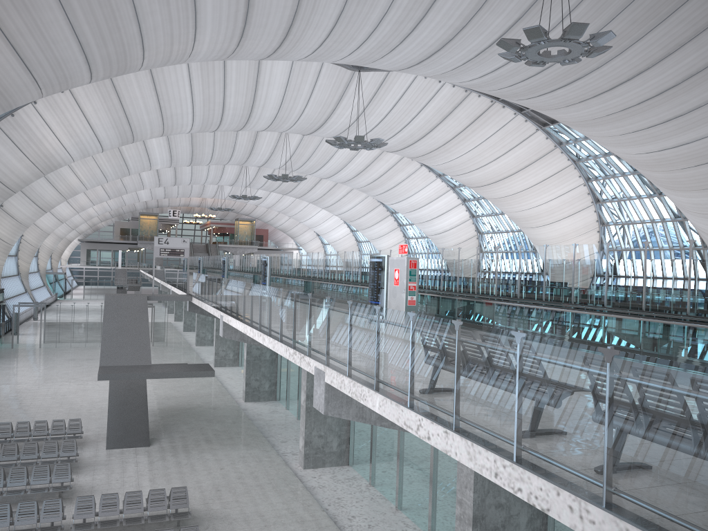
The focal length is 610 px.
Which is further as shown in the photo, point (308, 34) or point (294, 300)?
point (308, 34)

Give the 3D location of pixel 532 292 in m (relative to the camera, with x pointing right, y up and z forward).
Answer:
(4.27, -0.64, 14.67)

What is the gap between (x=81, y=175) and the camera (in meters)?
55.2

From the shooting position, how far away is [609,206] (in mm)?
49420

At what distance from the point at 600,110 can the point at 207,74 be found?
23106 mm

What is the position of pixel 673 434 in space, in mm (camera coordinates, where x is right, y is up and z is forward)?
(1846, -978, 3548)

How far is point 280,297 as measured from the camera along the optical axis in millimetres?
12231

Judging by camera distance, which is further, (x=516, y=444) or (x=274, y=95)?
(x=274, y=95)

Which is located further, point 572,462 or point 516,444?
point 516,444

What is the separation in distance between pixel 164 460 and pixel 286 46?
18.3 m

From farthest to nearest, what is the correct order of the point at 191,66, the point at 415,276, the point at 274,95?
the point at 274,95, the point at 191,66, the point at 415,276

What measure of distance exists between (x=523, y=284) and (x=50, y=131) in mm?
32284

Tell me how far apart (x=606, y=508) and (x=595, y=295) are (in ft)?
30.8

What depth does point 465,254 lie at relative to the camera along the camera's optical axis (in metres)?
17.6

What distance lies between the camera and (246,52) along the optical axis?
27.9 m

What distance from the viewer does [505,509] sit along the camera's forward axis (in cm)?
1073

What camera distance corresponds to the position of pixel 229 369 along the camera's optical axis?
3792 centimetres

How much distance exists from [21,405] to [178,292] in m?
9.27

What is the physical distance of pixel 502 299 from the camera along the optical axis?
15.4 meters

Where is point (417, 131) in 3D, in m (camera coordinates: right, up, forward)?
(4.83, 10.16, 46.34)

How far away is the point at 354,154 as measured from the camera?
61.8 meters

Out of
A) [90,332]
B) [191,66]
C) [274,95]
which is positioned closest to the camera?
[191,66]

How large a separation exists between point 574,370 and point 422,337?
7.59 feet
